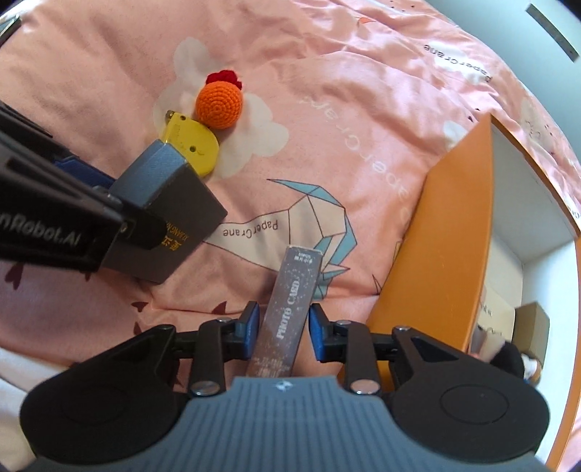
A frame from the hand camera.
Distance (the surface at (264, 352), the surface at (93, 367)) (centimeters): 8.5
the surface at (316, 243) or the orange box located at (453, 235) nearer camera: orange box located at (453, 235)
